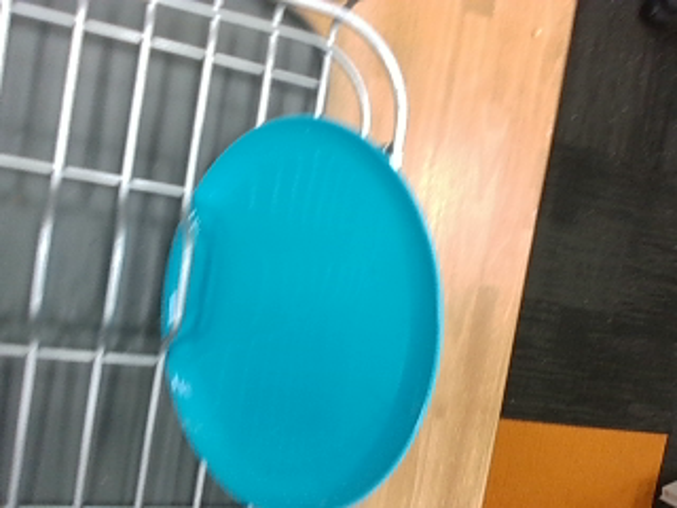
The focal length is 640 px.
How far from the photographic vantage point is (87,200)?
1.093ft

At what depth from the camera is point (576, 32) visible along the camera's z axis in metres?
1.329

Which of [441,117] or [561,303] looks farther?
[561,303]

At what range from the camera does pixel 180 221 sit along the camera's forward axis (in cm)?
33.0

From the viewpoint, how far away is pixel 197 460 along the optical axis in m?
0.362

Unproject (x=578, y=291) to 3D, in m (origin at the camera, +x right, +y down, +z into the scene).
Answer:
(0.497, 0.083, 1.410)

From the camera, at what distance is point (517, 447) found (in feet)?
4.606

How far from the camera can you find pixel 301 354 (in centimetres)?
28.5

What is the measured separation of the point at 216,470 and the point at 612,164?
51.17 inches

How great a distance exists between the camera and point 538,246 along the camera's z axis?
1.357 metres

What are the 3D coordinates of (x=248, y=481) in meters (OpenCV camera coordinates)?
(-0.045, 0.103, 0.292)

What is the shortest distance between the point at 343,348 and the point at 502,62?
26.7 centimetres

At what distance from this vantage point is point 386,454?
24.4 cm

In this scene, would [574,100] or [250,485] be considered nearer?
[250,485]

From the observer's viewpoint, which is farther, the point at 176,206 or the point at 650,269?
the point at 650,269

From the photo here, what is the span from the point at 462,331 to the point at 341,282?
0.205 meters

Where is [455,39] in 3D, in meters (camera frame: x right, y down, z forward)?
(0.070, -0.141, 0.429)

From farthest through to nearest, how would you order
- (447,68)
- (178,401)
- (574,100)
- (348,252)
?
(574,100)
(447,68)
(178,401)
(348,252)

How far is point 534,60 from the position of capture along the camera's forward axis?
45.4cm

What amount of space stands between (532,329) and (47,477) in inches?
46.24

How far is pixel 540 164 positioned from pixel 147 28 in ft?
0.923

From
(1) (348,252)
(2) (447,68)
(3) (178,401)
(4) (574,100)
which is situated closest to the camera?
(1) (348,252)

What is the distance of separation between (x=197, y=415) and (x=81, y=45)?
19.3cm
